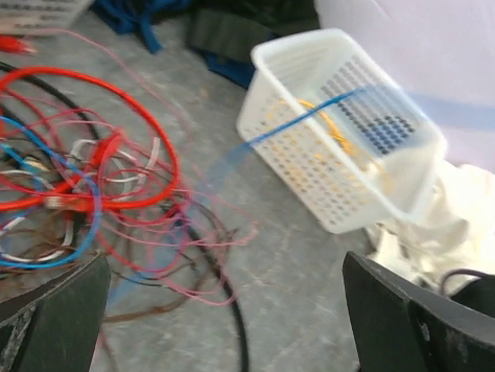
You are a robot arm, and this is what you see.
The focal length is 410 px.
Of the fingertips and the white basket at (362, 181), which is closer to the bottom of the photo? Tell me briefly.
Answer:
The fingertips are nearer the bottom of the photo than the white basket at (362, 181).
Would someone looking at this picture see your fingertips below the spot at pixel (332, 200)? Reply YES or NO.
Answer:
YES.
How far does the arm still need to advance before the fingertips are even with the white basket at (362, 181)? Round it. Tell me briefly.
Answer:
9 inches forward.
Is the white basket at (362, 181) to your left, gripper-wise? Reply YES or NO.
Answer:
NO
